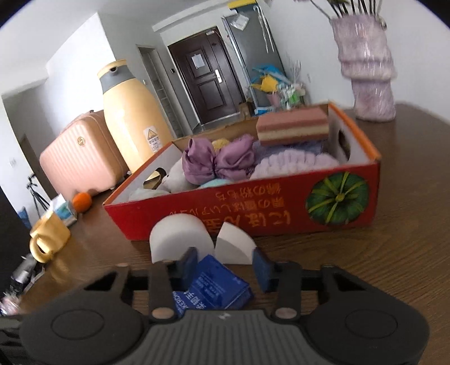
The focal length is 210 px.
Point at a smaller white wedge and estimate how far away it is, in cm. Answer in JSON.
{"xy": [235, 247], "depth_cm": 17.9}
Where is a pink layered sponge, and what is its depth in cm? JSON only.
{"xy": [292, 126], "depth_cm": 25.2}
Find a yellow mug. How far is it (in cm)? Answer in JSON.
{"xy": [48, 239], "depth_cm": 34.5}
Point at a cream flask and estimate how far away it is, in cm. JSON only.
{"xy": [129, 118], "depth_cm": 40.0}
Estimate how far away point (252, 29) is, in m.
2.02
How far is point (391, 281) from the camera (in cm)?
11.5
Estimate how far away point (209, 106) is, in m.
4.28
